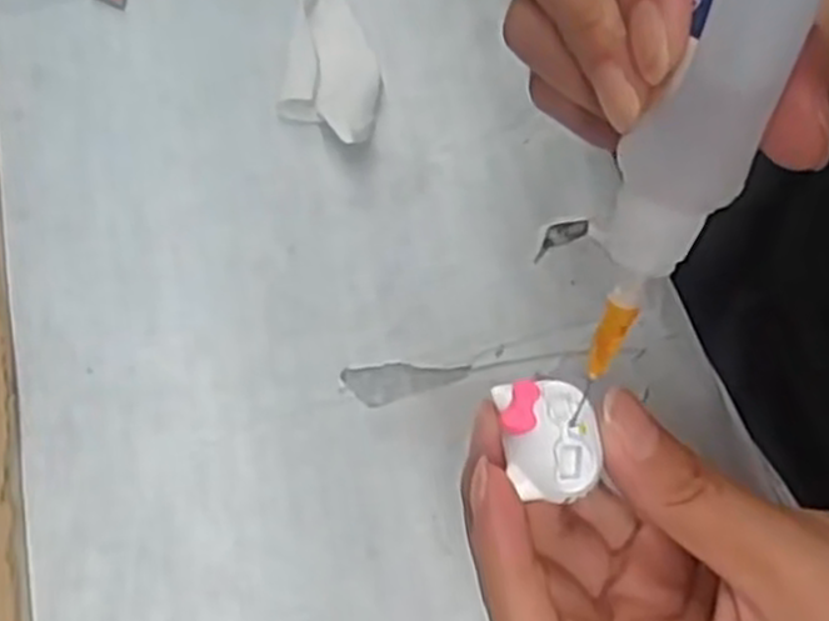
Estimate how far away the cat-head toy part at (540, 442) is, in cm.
19.6
